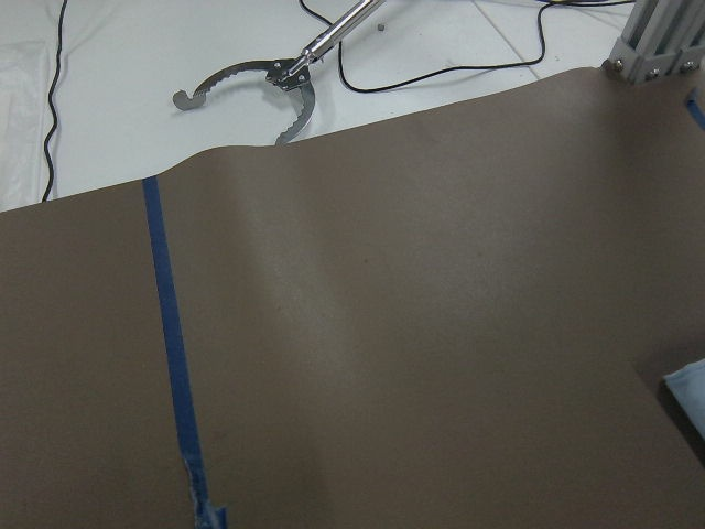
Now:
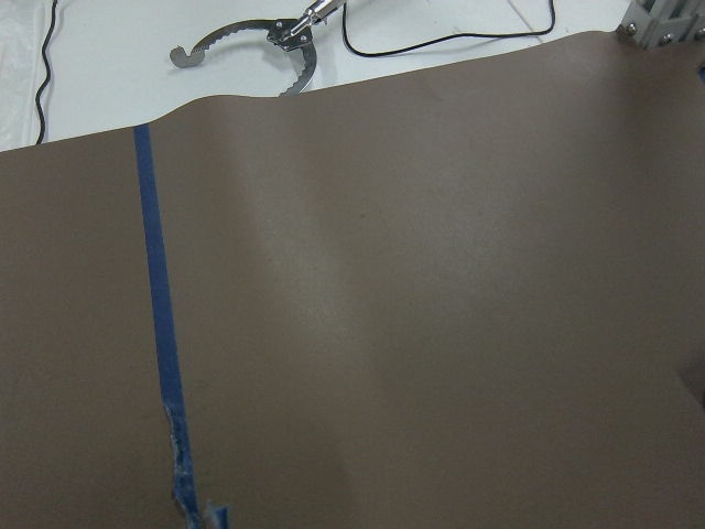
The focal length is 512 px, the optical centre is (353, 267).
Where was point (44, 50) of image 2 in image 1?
[50, 96]
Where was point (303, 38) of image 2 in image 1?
[301, 77]
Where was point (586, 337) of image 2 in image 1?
[587, 375]
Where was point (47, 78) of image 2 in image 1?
[54, 125]
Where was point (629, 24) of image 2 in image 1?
[616, 61]
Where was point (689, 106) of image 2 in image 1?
[677, 139]
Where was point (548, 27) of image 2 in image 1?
[538, 56]
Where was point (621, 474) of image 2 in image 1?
[626, 511]
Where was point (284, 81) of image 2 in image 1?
[284, 119]
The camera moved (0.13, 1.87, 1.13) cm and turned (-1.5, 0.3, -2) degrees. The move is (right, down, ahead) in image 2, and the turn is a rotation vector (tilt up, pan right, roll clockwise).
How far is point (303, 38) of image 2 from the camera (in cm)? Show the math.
In image 1: (301, 77)
Lens distortion: small
Without the rotation = (301, 77) rotated by (1.5, -0.3, 2) degrees = (305, 60)
Shift in y = 60 − 38 = 22 px
Pixels from centre = 60 − 267 = -207 px
Depth = (focal length × move down − pixels from centre × move ahead) / shift = (512 × 1.87 − (-207) × 1.13) / 22 = (957.44 − (-233.91)) / 22 = 1191.35 / 22 = 54.2 cm
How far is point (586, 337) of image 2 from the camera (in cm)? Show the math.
In image 1: (587, 375)
Lens distortion: small
Without the rotation = (587, 375) rotated by (1.5, -0.3, 2) degrees = (579, 369)
Shift in y = 369 − 337 = 32 px
Pixels from centre = 369 − 267 = 102 px
Depth = (focal length × move down − pixels from centre × move ahead) / shift = (512 × 1.87 − 102 × 1.13) / 32 = (957.44 − 115.26) / 32 = 842.18 / 32 = 26.3 cm
